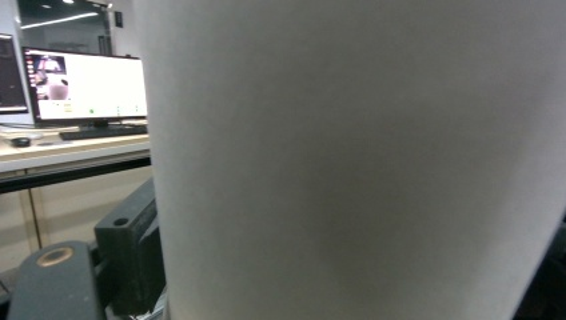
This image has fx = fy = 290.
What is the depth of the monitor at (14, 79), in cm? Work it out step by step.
True size ≈ 29.9 cm
Edge pixels: (14, 47), (14, 112)
Size in the image = 112 - 47 = 65 px
Distance = focal length · true size / size in the image = 290 · 29.9 / 65 = 133.4 cm
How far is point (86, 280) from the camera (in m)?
0.063
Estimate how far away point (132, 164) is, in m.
1.135
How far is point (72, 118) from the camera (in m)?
1.487
